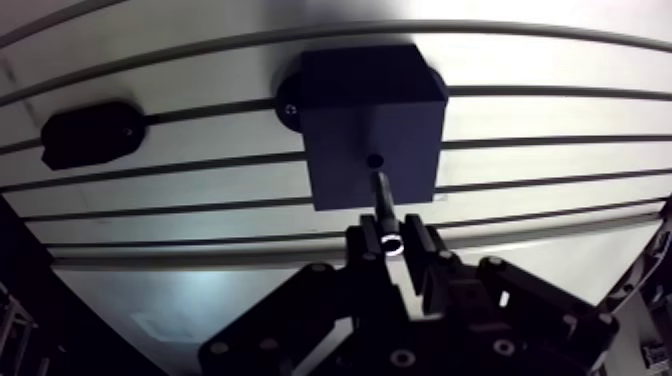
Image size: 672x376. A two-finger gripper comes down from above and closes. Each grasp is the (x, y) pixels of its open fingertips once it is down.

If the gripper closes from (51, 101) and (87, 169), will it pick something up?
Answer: Yes

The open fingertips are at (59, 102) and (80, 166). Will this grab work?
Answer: Yes

